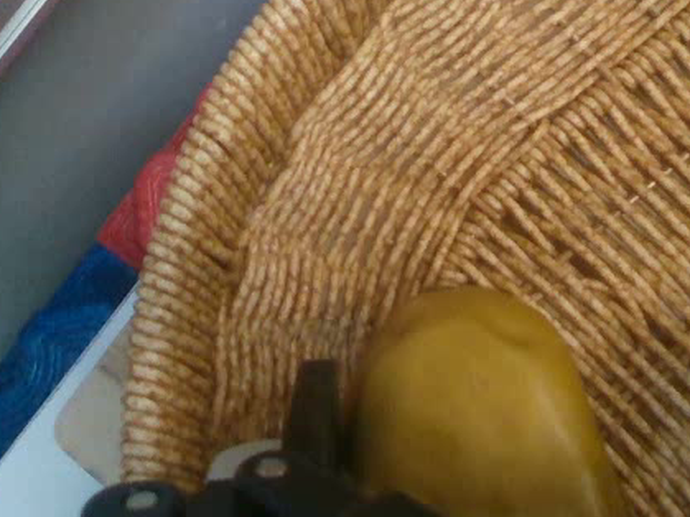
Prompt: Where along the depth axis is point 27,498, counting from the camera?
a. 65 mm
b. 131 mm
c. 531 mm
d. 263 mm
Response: d

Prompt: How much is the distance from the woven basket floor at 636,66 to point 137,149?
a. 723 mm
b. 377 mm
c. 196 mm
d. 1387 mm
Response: b

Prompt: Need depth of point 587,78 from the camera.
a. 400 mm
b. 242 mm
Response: b

